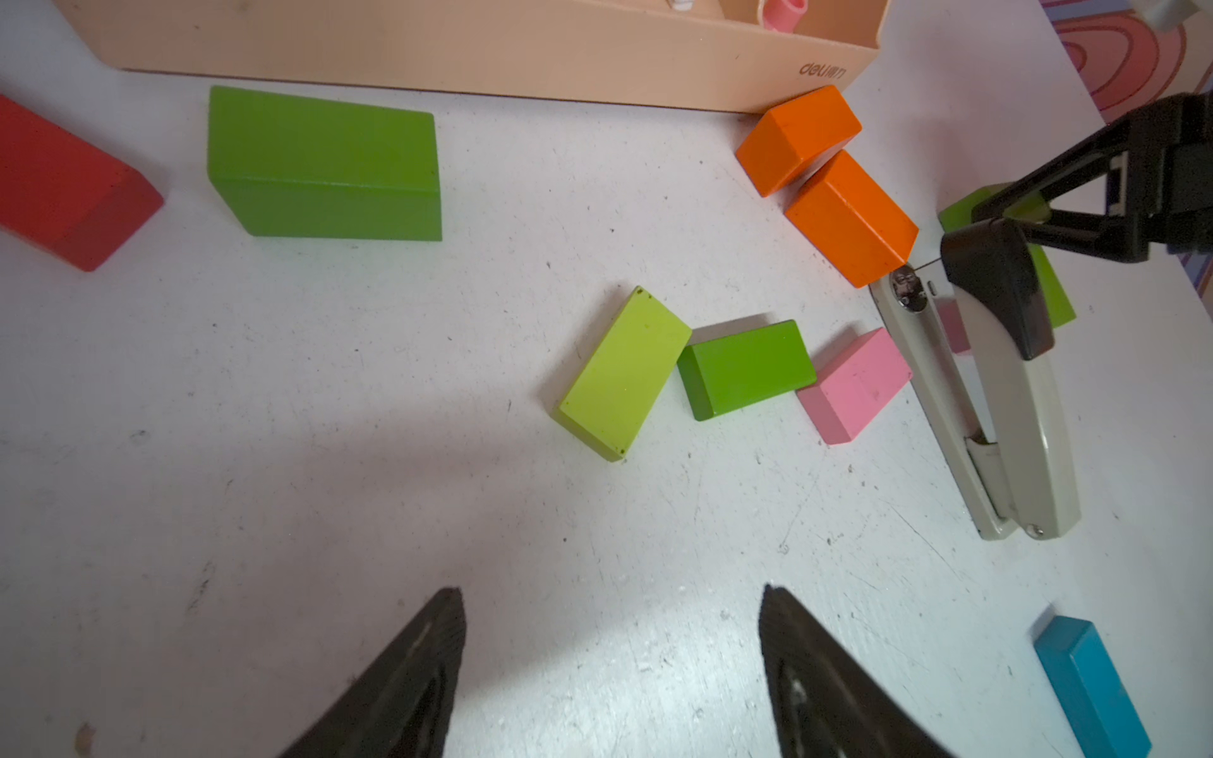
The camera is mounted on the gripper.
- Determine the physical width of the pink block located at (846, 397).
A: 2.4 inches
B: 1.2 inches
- B: 1.2 inches
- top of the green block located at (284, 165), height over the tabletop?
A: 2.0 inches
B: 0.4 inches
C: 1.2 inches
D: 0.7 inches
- C: 1.2 inches
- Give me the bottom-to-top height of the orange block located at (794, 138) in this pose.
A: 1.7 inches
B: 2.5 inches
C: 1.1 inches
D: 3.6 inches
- C: 1.1 inches
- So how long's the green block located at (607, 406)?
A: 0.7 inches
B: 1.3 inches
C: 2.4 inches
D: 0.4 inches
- C: 2.4 inches
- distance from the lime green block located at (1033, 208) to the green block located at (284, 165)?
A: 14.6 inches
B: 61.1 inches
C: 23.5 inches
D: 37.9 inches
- A: 14.6 inches
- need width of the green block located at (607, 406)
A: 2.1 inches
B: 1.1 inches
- B: 1.1 inches
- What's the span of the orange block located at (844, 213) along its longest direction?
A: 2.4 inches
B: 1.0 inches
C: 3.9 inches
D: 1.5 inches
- A: 2.4 inches
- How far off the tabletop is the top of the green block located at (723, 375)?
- 0.6 inches
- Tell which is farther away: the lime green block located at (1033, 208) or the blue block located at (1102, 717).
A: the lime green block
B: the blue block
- A: the lime green block
